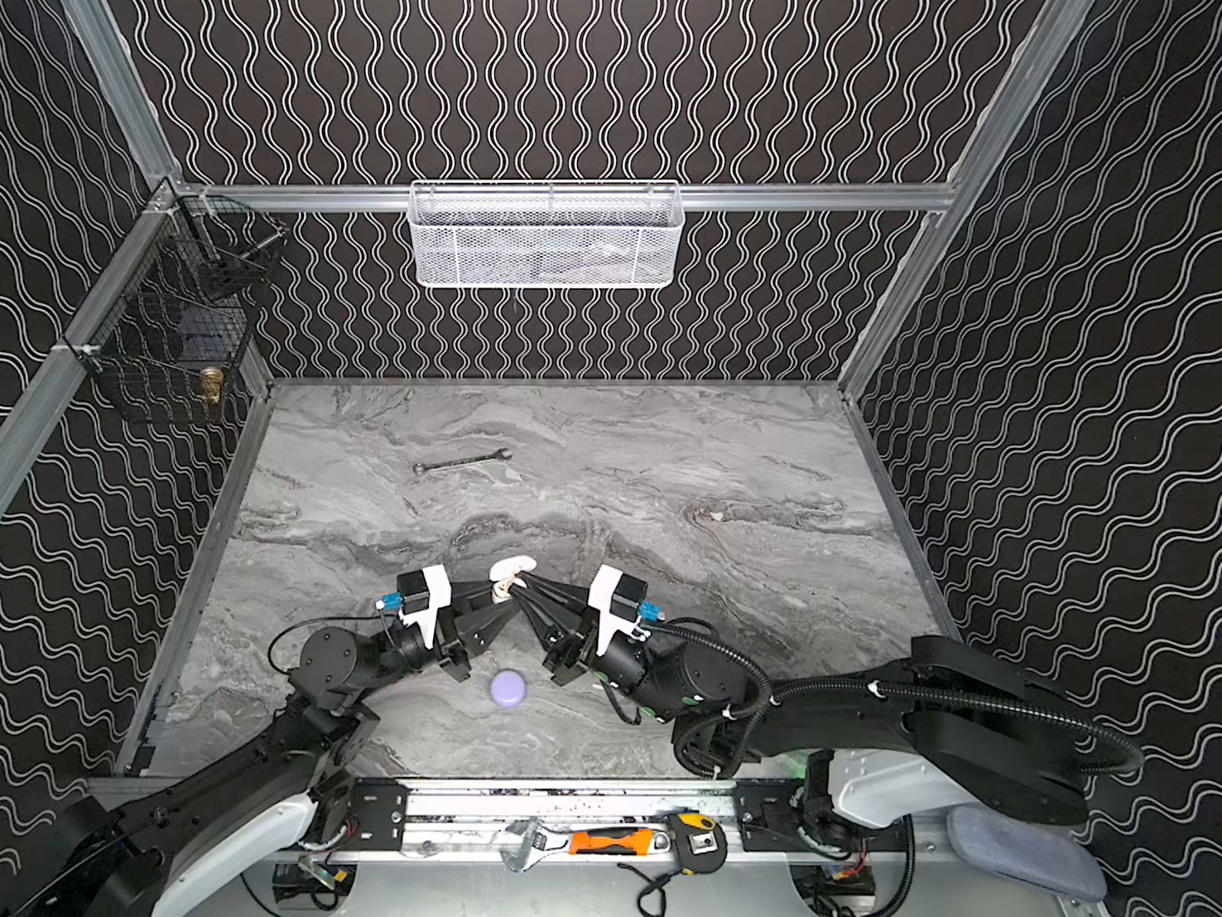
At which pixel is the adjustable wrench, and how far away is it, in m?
(517, 842), 0.740 m
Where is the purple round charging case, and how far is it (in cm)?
(508, 686), 85.3 cm
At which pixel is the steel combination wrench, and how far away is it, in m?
(498, 451), 1.122 m
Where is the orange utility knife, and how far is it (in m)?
(642, 842), 0.735 m
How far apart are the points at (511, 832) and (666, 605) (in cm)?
37.7
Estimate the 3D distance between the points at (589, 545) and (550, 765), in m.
0.33
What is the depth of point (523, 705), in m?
0.84
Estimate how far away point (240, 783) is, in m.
0.53
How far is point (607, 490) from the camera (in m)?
1.08
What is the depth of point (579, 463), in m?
1.11
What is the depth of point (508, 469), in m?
1.10
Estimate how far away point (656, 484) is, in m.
1.08
